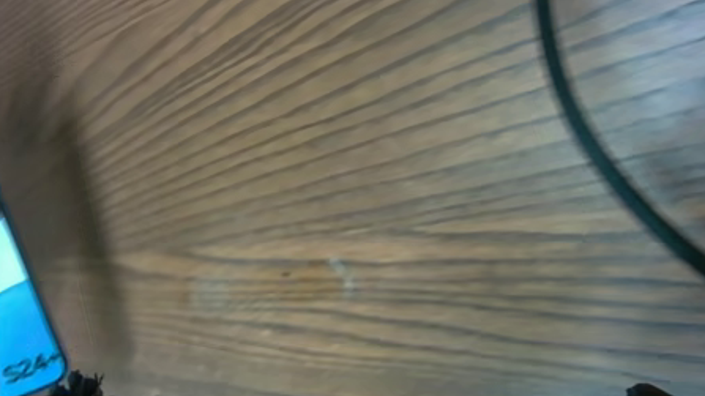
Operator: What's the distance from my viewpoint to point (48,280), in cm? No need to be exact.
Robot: 37 centimeters.
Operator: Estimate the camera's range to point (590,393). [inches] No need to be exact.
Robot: 6 inches.
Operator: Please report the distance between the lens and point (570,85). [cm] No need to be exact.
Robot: 15 centimeters.
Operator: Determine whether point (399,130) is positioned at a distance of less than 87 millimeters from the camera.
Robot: No.
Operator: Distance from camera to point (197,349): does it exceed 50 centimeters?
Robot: No.
